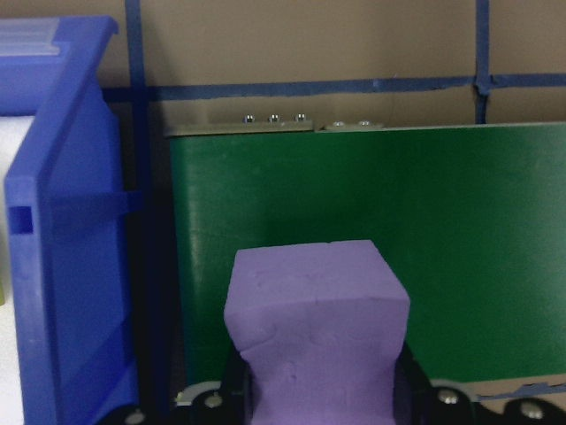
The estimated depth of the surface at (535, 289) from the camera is 0.233 m.
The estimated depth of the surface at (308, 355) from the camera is 0.137 m.
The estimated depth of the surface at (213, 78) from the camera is 0.276 m.
